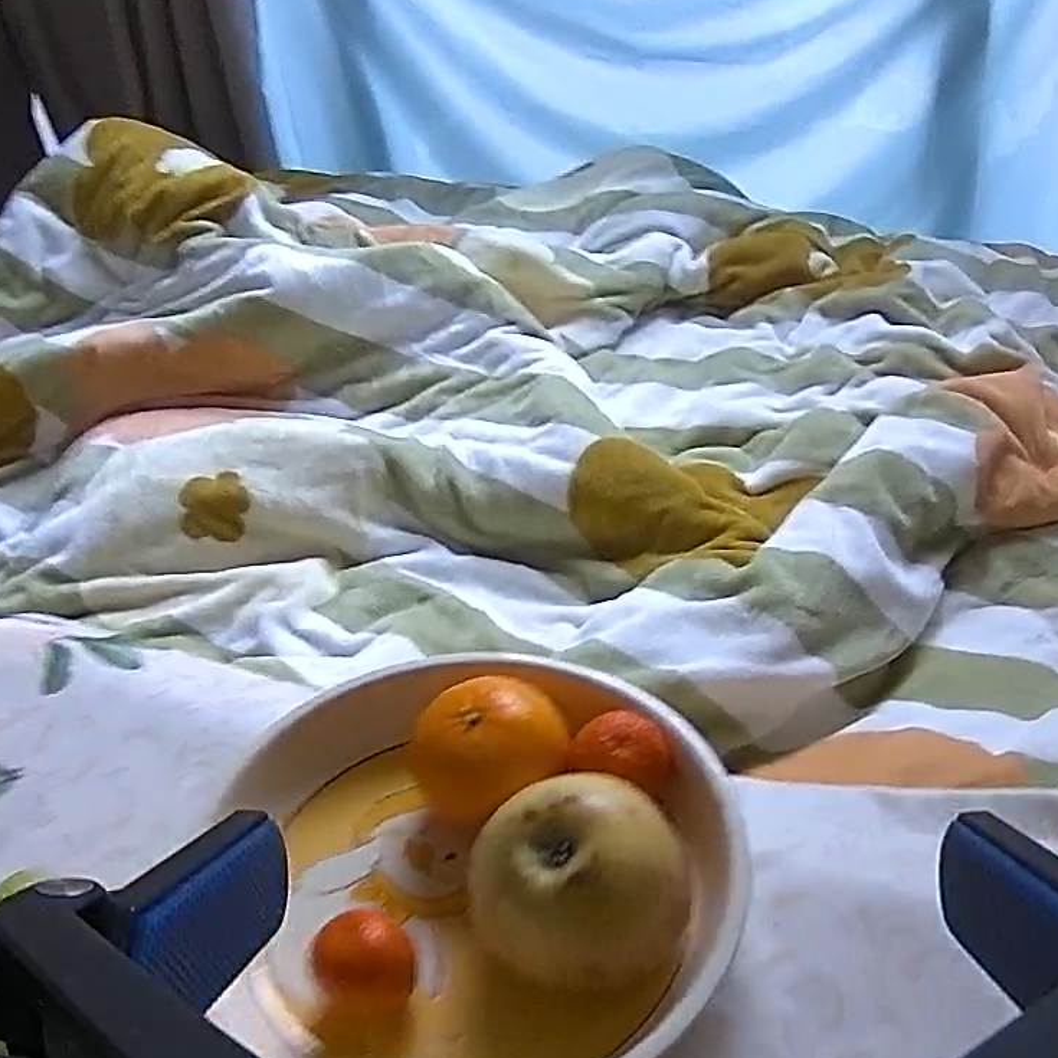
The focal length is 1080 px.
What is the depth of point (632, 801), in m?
0.330
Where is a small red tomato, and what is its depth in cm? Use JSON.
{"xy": [362, 955], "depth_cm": 31.6}
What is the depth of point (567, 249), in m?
1.127
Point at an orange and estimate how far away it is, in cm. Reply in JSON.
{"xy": [490, 733], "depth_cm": 36.8}
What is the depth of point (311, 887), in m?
0.374
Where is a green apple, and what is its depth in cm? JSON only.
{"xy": [577, 870], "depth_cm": 31.0}
